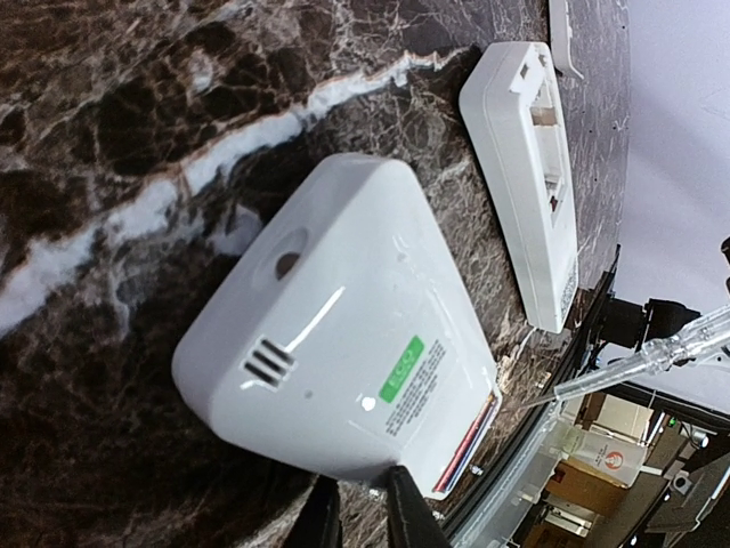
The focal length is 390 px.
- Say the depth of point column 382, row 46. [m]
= 0.076
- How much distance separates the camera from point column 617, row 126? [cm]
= 36.4
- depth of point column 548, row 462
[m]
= 0.564
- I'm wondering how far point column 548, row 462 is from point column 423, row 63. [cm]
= 68.2
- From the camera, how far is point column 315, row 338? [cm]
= 5.8
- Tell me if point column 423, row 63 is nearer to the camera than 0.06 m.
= no
